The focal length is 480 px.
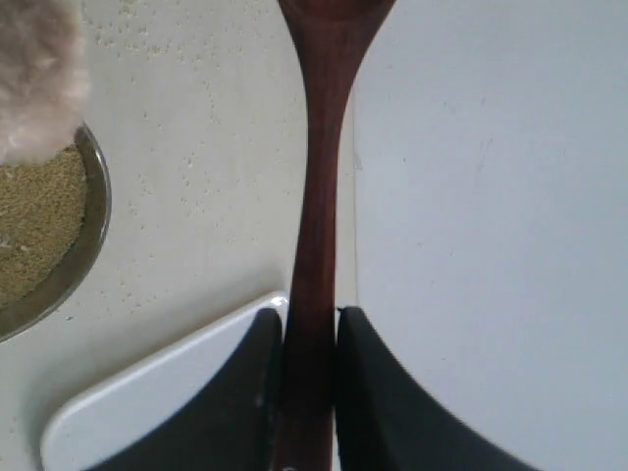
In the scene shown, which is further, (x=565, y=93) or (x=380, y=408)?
(x=565, y=93)

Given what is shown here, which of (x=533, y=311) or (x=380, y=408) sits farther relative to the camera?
(x=533, y=311)

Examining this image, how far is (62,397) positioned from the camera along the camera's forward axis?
0.348 m

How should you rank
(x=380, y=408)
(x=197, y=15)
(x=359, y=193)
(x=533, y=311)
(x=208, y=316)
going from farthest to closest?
(x=359, y=193) > (x=533, y=311) > (x=208, y=316) > (x=197, y=15) > (x=380, y=408)

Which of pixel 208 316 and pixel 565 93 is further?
pixel 208 316

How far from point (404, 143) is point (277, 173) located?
143 millimetres

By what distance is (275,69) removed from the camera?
436 millimetres

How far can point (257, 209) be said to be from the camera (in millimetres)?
461

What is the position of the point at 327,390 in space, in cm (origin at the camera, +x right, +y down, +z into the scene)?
(0.3, 3.6, 10.1)

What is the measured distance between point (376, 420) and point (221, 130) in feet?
1.173

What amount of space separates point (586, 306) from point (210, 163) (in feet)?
1.180

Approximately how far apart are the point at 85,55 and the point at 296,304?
0.272 metres

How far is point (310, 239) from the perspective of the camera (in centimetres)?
10.6

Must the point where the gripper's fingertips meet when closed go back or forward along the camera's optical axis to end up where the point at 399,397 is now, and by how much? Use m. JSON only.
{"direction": "back", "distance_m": 0.042}

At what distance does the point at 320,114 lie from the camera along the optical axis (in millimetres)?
112

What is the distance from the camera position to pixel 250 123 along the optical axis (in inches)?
16.83

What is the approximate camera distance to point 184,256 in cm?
40.6

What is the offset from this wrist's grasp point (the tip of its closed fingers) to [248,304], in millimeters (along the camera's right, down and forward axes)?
(-62, 57, 360)

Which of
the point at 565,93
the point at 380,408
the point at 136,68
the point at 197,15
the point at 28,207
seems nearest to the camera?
the point at 380,408

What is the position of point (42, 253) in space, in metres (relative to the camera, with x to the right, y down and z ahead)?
(-0.149, 0.022, 0.270)

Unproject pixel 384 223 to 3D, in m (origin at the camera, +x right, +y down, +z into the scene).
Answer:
(0.085, 0.010, 0.571)

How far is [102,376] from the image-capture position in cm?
37.0

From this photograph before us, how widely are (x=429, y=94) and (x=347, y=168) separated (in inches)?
5.14

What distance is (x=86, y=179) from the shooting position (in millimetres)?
274

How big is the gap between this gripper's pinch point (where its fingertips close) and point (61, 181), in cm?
20.5

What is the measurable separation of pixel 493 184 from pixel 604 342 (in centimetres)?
17.4

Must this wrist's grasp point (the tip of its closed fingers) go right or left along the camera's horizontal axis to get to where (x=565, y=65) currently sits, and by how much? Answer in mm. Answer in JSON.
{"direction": "right", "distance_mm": 200}
